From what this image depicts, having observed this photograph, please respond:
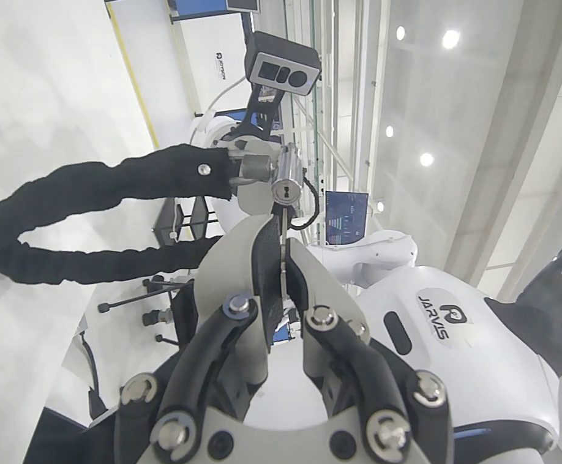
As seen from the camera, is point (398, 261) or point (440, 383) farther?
point (398, 261)

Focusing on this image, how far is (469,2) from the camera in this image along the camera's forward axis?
2.776 m

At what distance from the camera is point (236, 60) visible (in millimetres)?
3451

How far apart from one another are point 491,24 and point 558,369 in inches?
139.55

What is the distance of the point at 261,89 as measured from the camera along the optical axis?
298 millimetres

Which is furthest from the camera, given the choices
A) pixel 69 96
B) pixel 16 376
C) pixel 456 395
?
pixel 69 96

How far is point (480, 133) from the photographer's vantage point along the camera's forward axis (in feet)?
10.092

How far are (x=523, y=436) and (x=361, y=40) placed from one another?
4378 millimetres

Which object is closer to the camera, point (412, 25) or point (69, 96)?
point (69, 96)

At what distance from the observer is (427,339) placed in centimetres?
37.5

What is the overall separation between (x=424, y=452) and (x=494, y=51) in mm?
3800

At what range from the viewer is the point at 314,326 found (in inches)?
3.31

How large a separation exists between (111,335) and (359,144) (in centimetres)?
375.5

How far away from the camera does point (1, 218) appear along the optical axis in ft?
0.653

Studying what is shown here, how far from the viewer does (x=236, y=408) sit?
8.4 centimetres

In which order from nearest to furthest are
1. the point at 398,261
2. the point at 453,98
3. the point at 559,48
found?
the point at 398,261, the point at 559,48, the point at 453,98

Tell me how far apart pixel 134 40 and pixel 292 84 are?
2957 mm

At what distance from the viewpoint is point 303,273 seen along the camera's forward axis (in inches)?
4.27

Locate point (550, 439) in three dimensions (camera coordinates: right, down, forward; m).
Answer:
(0.331, 0.254, 0.324)

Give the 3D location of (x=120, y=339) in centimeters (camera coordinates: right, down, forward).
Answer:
(-95.3, 63.9, 170.4)

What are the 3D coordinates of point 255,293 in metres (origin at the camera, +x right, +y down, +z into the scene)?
(-0.008, 0.020, 0.096)

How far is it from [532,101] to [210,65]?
342.4 centimetres
